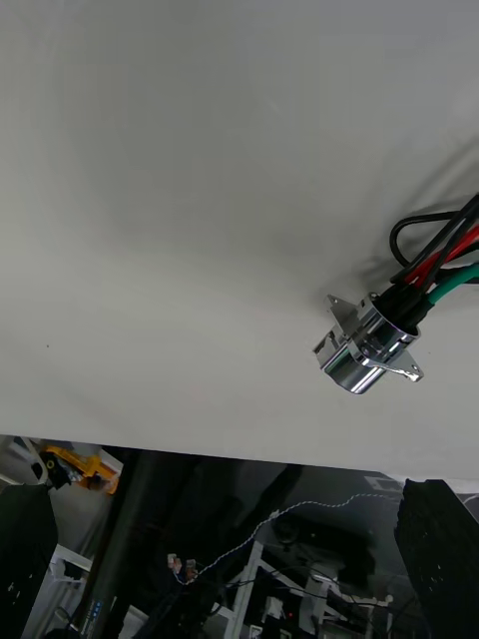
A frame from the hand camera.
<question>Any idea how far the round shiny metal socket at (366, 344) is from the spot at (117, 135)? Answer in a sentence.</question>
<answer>A straight line from the round shiny metal socket at (366, 344) to the spot at (117, 135) would be 11.0 centimetres long.</answer>
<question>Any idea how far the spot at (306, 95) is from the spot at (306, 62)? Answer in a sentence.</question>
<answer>A straight line from the spot at (306, 95) to the spot at (306, 62) would be 0.8 centimetres long.</answer>
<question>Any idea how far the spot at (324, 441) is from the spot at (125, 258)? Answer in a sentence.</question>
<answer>A straight line from the spot at (324, 441) to the spot at (125, 258) would be 15.7 centimetres long.</answer>
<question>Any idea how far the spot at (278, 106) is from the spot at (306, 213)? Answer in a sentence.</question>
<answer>A straight line from the spot at (278, 106) to the spot at (306, 213) would be 3.5 centimetres long.</answer>
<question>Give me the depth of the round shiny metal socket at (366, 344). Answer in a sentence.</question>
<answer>Looking through the camera, the round shiny metal socket at (366, 344) is about 12.5 centimetres away.</answer>
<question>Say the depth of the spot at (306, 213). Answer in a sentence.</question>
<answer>Seen from the camera, the spot at (306, 213) lies at a depth of 13.1 centimetres.</answer>
